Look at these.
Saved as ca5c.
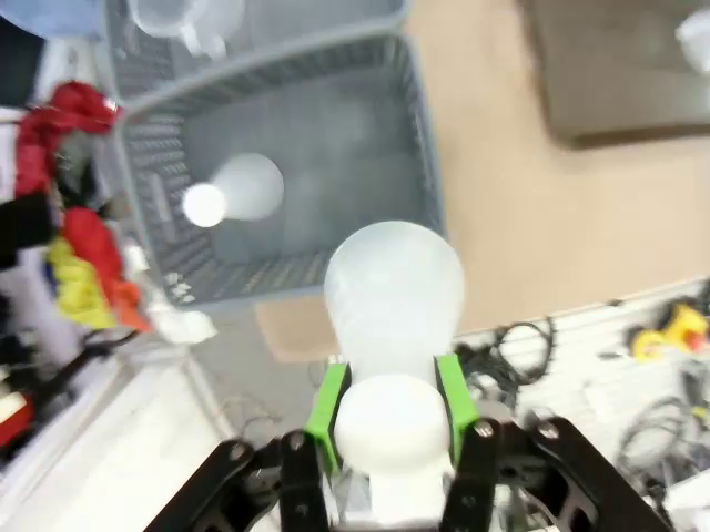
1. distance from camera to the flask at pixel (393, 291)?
~17.8 centimeters
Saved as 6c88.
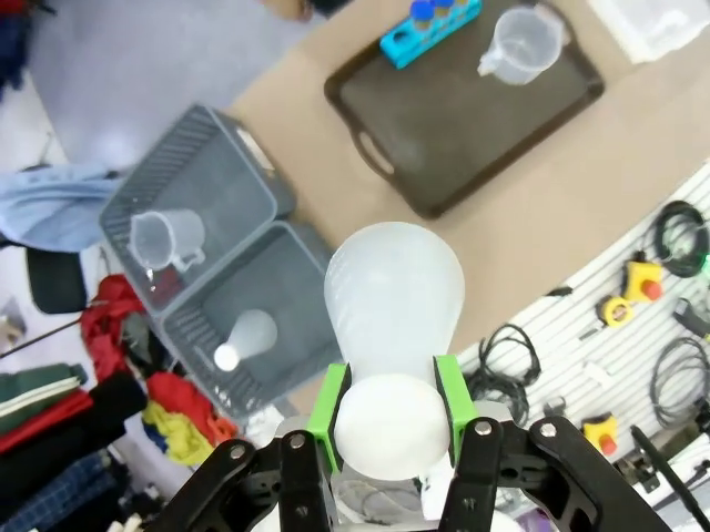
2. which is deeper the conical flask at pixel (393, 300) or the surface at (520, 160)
the surface at (520, 160)
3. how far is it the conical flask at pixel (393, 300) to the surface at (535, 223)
~53.4 centimeters
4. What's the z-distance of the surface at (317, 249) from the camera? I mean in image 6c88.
~60.9 centimeters
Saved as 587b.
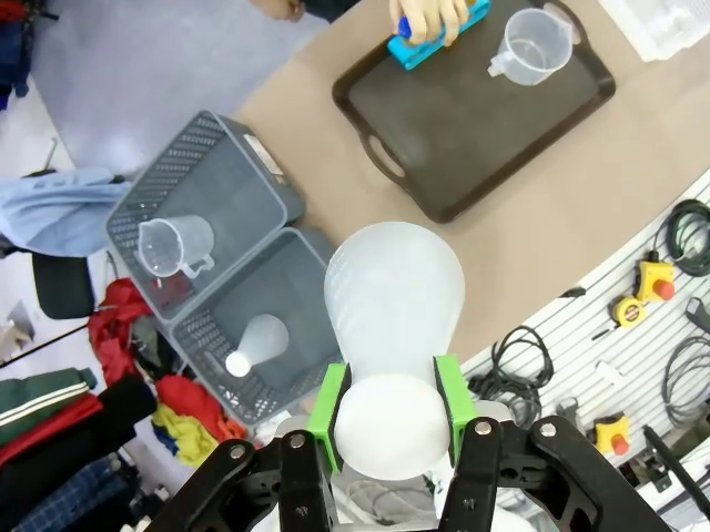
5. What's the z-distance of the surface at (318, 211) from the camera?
~67.2 centimeters
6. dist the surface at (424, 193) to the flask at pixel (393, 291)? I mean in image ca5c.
~30.8 centimeters
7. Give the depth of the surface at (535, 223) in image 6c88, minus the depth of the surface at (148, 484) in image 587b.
-162.6 centimeters
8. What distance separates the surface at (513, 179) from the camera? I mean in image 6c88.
~60.9 centimeters
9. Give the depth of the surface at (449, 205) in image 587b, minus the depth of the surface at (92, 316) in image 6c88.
-99.6 centimeters
